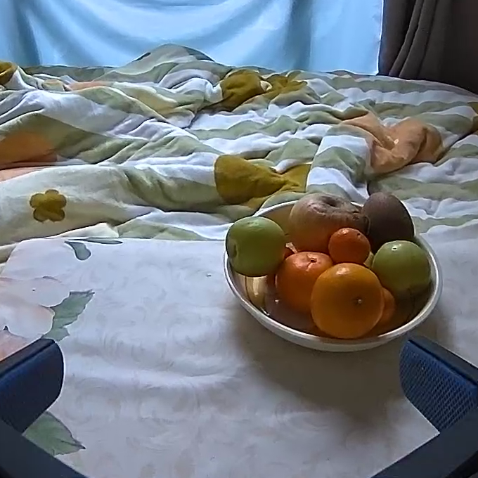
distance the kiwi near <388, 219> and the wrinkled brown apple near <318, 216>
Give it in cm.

7.0 centimetres

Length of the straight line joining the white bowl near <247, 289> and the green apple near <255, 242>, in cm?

5.0 centimetres

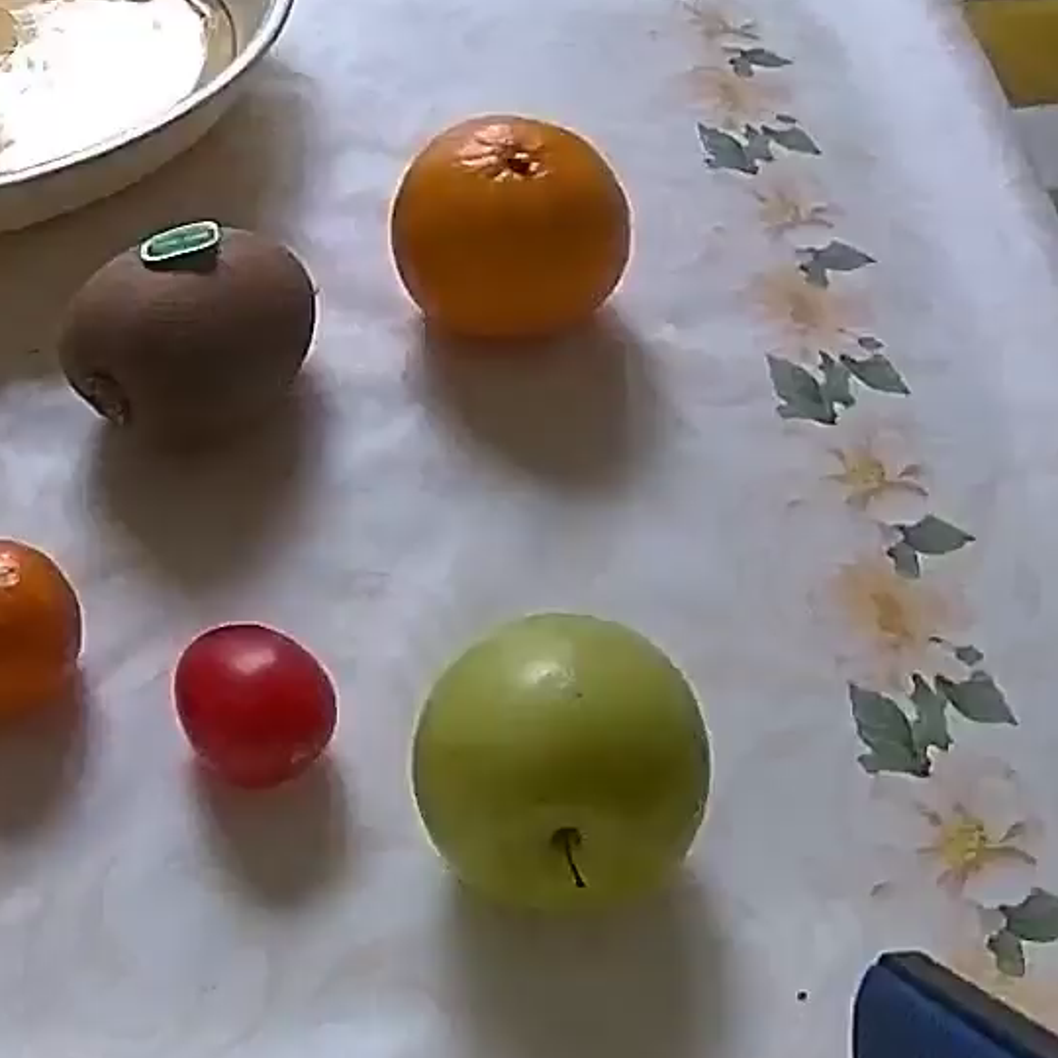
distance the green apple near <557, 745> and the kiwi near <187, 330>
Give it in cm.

12.7 centimetres

